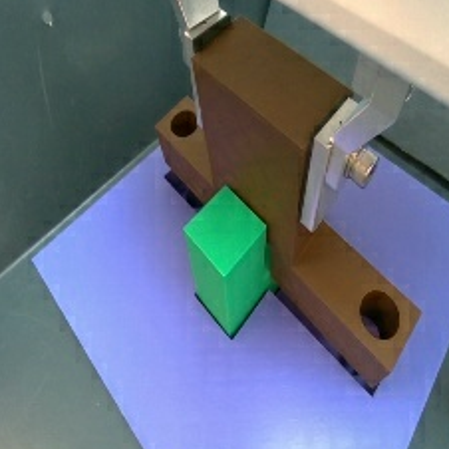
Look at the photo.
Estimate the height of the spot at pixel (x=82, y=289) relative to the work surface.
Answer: About 2.1 inches
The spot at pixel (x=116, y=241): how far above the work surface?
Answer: About 2.1 inches
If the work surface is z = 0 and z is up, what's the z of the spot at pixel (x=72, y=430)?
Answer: About 0.0 inches
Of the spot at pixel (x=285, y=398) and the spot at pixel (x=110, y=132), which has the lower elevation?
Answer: The spot at pixel (x=110, y=132)
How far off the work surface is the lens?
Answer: About 9.3 inches
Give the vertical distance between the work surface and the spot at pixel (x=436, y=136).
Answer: About 1.0 inches
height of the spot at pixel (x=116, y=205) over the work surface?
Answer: About 2.1 inches
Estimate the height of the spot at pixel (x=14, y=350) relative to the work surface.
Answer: About 0.0 inches
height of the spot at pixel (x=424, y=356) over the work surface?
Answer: About 2.1 inches
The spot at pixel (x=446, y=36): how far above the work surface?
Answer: About 7.9 inches
